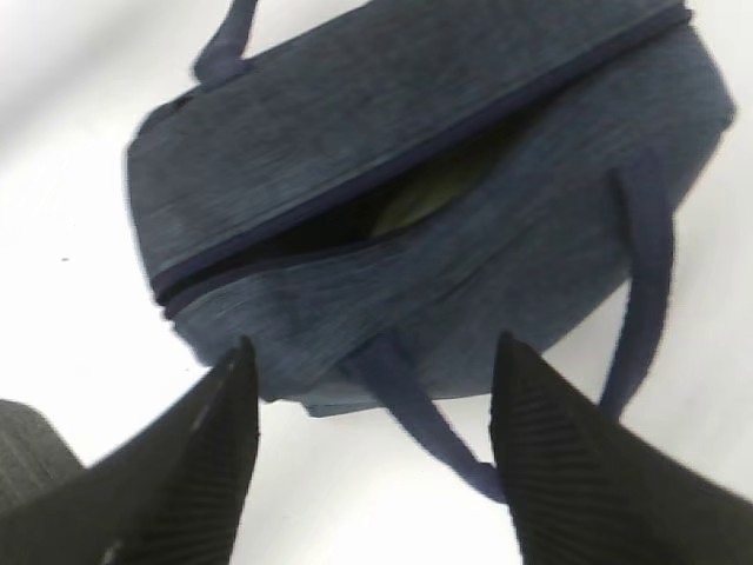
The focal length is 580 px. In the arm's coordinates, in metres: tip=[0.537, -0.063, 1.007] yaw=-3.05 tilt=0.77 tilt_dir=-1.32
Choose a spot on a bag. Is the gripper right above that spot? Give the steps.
Bag: at (354, 153)
Where the gripper would land: (403, 409)
Error right in the image: about -0.013 m
Error up in the image: about 0.081 m
Image right, in the arm's axes = (cos(yaw), sin(yaw)) = (cos(-3.05), sin(-3.05)) = (-0.996, -0.091)
Image up, in the arm's axes = (-sin(yaw), cos(yaw)) = (0.091, -0.996)
Move = error right * image right + error up * image up = -0.013 * (-0.996, -0.091) + 0.081 * (0.091, -0.996) = (0.020, -0.079) m
Goal = tip + move = (0.537, -0.063) + (0.020, -0.079) = (0.557, -0.142) m
Length of the move = sqrt(0.020^2 + (-0.079)^2) = 0.081 m
Lined up (within 0.02 m)? 0.081 >= 0.02, so no
